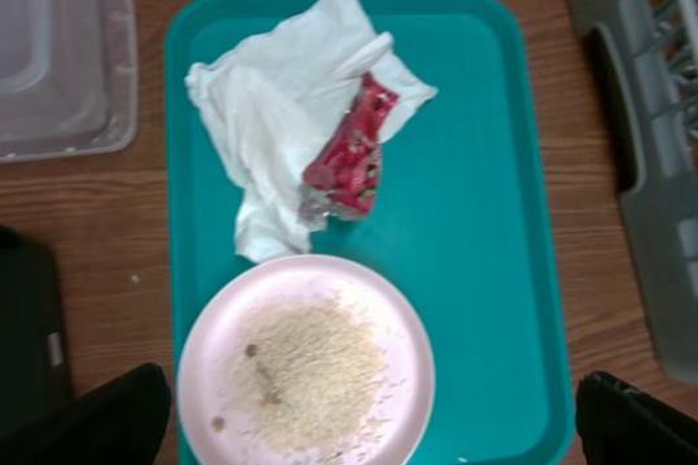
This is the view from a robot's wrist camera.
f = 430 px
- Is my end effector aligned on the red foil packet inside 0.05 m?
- yep
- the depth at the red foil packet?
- 0.315 m
